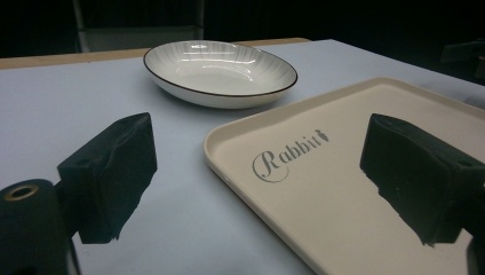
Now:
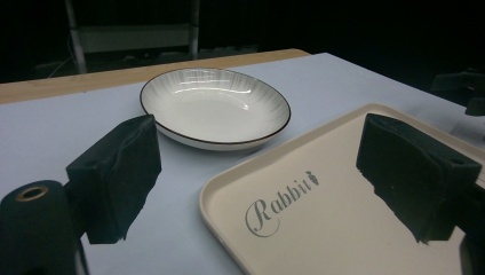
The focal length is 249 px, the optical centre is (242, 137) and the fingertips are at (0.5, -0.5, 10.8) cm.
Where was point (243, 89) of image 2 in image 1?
[248, 60]
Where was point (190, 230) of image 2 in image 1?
[195, 176]
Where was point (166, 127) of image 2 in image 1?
[168, 81]
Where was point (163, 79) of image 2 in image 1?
[166, 48]
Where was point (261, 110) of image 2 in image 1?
[267, 79]
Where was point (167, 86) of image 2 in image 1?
[171, 55]
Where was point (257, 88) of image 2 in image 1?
[263, 59]
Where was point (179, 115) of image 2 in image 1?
[182, 81]
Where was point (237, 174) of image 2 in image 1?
[243, 129]
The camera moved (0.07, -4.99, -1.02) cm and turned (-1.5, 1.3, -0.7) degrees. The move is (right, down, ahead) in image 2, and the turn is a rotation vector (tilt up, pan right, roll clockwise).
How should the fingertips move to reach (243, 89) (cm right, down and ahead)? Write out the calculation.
Same point in image 1: (248, 60)
Lens distortion: small
Corrected for the turn = (248, 60) rotated by (1.5, -1.3, 0.7) degrees = (243, 53)
Shift in y = 53 - 89 = -36 px
Pixels from centre = 53 - 137 = -84 px
Depth = (focal length * move down - pixels from centre * move ahead) / shift = (249 * (-4.99) - (-84) * (-1.02)) / (-36) = (-1242.51 - 85.68) / (-36) = -1328.19 / (-36) = 36.9 cm
Right of the camera = (x - centre x) * depth / focal length = (243 - 242) * 36.9 / 249 = 0.1 cm
Down from the camera = (y - centre y) * depth / focal length = (89 - 137) * 36.9 / 249 = -7.1 cm
From the fingertips = (right, down, depth) - fingertips = (0.1, -7.1, 36.9) - (0.5, -0.5, 10.8) = (-0.4, -6.6, 26.1) cm
Between the fingers? no
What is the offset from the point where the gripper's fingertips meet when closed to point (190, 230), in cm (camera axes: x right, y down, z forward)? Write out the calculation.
Same point in image 1: (195, 176)
Lens distortion: small
Corrected for the turn = (195, 176) rotated by (1.5, -1.3, 0.7) degrees = (189, 169)
Shift in y = 169 - 230 = -61 px
Pixels from centre = 169 - 137 = 32 px
Depth = (focal length * move down - pixels from centre * move ahead) / shift = (249 * (-4.99) - 32 * (-1.02)) / (-61) = (-1242.51 - (-32.64)) / (-61) = -1209.87 / (-61) = 19.8 cm
Right of the camera = (x - centre x) * depth / focal length = (190 - 242) * 19.8 / 249 = -4.1 cm
Down from the camera = (y - centre y) * depth / focal length = (230 - 137) * 19.8 / 249 = 7.4 cm
From the fingertips = (right, down, depth) - fingertips = (-4.1, 7.4, 19.8) - (0.5, -0.5, 10.8) = (-4.6, 7.9, 9.0) cm
Between the fingers? no
